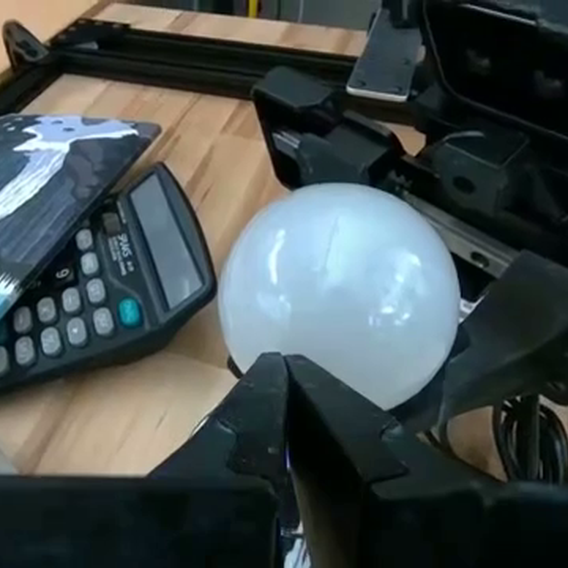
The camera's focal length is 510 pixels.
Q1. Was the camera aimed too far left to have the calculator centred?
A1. no

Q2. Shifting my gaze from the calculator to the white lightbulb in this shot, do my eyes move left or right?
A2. right

